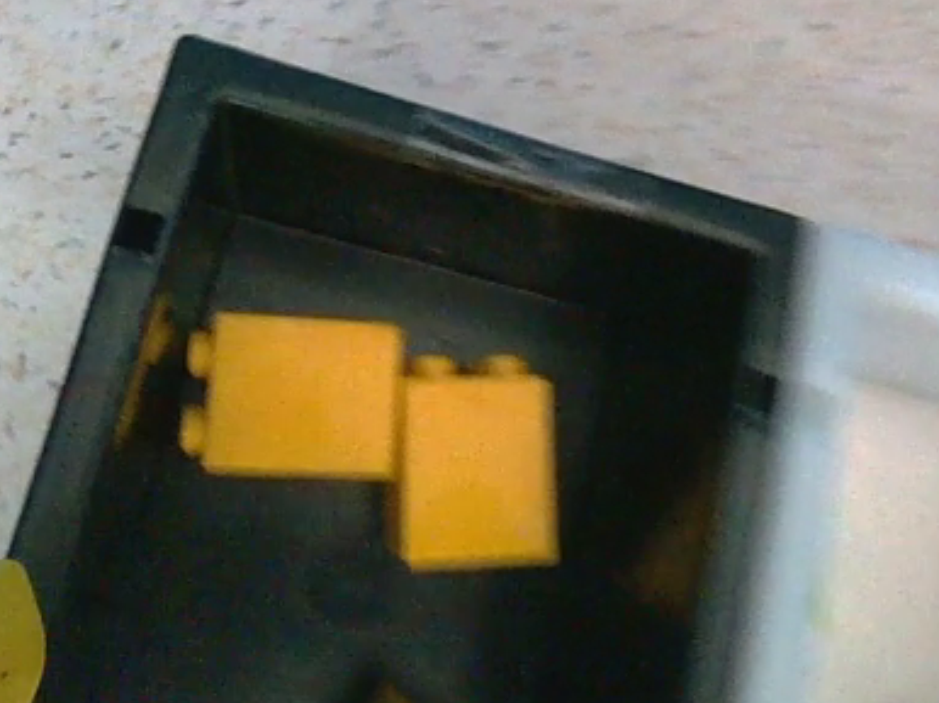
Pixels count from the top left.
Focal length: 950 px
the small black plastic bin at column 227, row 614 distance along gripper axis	85mm
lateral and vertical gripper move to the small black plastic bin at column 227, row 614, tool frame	62mm to the left; 94mm down
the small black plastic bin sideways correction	62mm to the left
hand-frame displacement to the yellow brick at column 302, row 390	41mm to the left; 38mm down; 93mm forward
